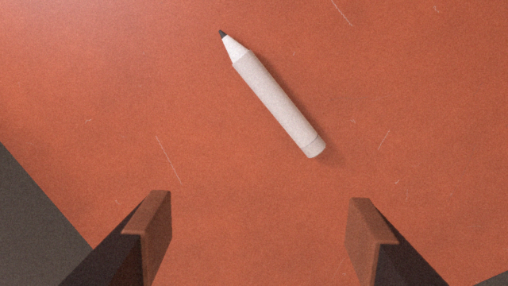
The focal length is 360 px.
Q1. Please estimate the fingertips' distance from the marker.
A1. 15.1 centimetres

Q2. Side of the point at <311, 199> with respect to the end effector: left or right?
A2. right

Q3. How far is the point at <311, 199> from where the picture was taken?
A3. 31.7 centimetres

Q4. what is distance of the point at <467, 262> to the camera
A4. 33.0 centimetres

